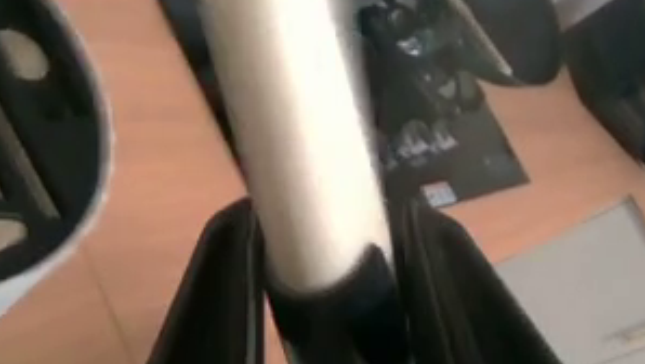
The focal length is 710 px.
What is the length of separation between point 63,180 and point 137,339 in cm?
27.5

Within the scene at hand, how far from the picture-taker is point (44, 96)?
0.711 ft

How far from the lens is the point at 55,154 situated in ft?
0.67

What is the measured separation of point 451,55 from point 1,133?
0.76 m

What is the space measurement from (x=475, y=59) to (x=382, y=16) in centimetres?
13.3

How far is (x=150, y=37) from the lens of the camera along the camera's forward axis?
0.63 metres

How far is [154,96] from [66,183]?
409mm

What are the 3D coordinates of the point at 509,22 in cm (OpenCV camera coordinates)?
(27.2, -23.1, 108.2)

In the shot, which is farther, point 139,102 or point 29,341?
point 139,102

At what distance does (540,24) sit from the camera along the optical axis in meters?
1.09

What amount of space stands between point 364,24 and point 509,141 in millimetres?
372

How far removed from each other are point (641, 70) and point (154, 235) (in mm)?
1432

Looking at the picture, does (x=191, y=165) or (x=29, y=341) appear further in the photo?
(x=191, y=165)

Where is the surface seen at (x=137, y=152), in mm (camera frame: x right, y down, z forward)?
(-144, -23, 543)

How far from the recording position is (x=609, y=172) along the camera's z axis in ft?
5.08

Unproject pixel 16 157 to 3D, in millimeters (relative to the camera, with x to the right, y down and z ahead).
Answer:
(-87, -7, 196)

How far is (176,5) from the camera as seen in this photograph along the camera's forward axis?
2.234 ft

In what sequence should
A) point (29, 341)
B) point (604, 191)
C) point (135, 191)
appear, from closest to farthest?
point (29, 341), point (135, 191), point (604, 191)

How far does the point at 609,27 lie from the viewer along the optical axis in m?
1.72

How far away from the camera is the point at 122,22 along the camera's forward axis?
2.015 ft

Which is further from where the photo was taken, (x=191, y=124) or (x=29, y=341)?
(x=191, y=124)

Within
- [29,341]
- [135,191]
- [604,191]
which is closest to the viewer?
[29,341]

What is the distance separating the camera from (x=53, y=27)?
235 millimetres
